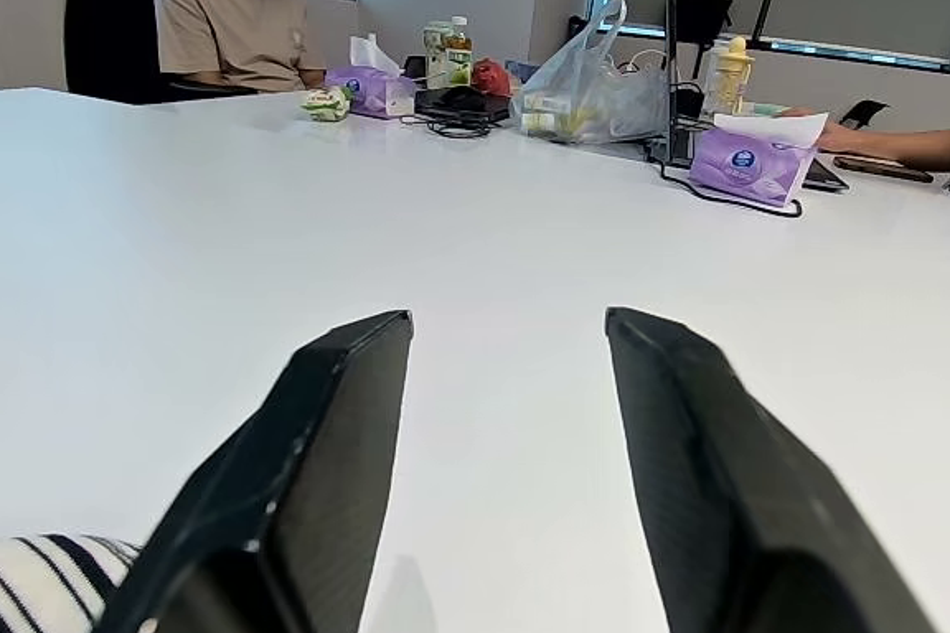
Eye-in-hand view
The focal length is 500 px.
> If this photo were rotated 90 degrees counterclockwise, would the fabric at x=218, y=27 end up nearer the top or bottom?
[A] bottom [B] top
A
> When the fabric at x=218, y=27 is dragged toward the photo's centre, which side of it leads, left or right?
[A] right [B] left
A
